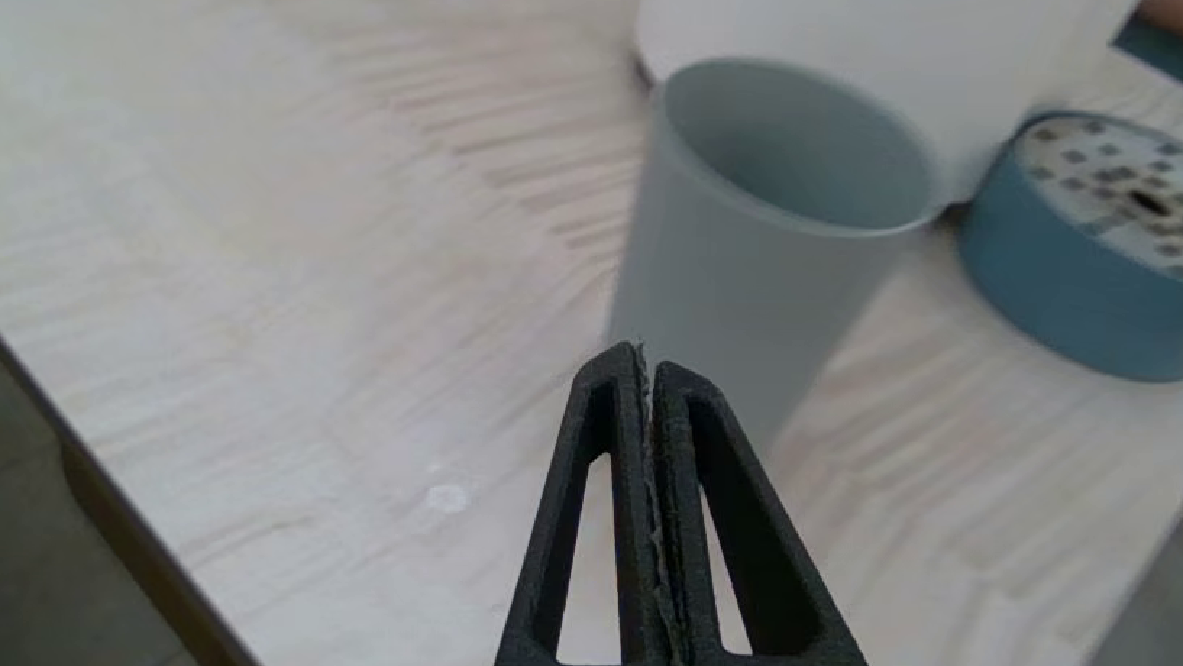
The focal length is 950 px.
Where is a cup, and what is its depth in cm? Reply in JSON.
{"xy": [791, 184], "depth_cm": 28.9}
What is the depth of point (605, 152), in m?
0.45
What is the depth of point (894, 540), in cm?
31.7
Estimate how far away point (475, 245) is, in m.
0.38
